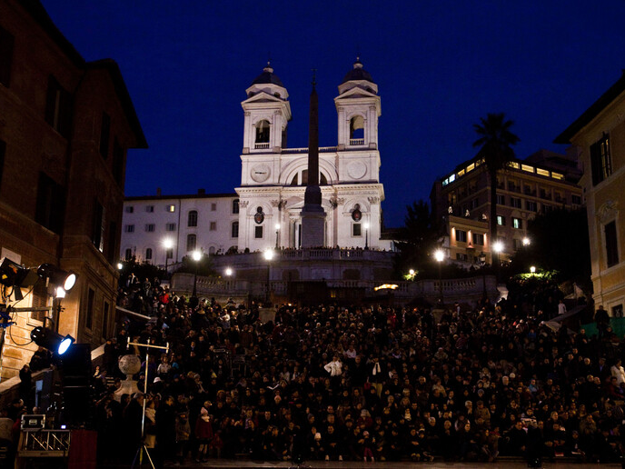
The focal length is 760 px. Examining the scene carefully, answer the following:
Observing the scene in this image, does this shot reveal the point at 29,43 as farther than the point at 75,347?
Yes

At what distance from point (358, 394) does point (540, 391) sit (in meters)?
5.27

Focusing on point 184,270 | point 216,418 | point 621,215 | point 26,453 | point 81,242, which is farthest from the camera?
point 184,270

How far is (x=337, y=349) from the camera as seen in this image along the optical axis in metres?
24.9

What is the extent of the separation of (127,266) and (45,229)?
29199 mm

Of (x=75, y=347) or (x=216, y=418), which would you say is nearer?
(x=75, y=347)

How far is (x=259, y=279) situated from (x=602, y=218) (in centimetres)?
2804

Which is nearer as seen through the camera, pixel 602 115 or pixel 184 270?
pixel 602 115

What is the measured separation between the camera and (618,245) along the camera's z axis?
29575mm

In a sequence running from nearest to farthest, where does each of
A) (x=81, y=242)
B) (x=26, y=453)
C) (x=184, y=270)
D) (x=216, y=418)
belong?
(x=26, y=453) < (x=216, y=418) < (x=81, y=242) < (x=184, y=270)

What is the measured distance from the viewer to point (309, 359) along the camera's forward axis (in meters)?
24.3

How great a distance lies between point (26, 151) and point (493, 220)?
3559cm

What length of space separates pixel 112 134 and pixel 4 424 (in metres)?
15.7

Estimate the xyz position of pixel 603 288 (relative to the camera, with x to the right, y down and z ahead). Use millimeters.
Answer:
(11855, 2202, 30717)

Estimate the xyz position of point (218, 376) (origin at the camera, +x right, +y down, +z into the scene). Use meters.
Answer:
(-2.79, 4.22, 22.50)

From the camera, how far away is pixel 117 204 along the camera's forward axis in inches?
1210

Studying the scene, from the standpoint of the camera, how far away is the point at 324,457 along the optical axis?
19.3 metres

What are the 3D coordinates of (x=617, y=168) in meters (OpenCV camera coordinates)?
(12.05, -2.60, 29.81)

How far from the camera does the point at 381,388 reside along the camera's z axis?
22.2 metres

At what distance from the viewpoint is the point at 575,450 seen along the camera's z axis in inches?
767

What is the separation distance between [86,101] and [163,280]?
2419 cm

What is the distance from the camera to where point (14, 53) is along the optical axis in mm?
21373

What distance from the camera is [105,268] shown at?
28413 millimetres
